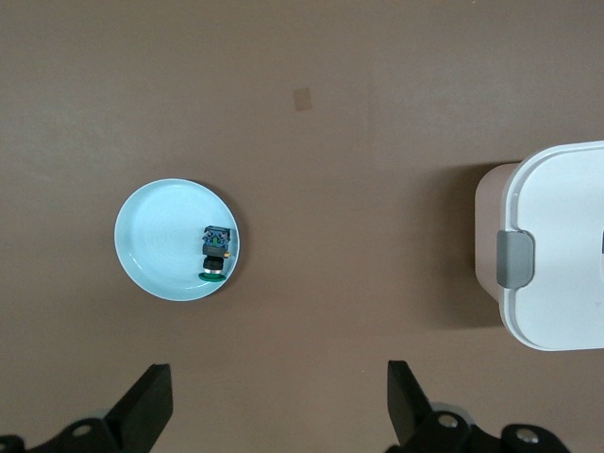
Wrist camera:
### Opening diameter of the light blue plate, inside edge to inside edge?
166 mm

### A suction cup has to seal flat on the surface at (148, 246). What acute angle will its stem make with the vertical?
2°

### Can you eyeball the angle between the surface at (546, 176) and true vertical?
88°

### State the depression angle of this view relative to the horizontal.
80°

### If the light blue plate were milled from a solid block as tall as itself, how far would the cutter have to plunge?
14 mm

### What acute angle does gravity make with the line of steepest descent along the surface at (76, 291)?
90°

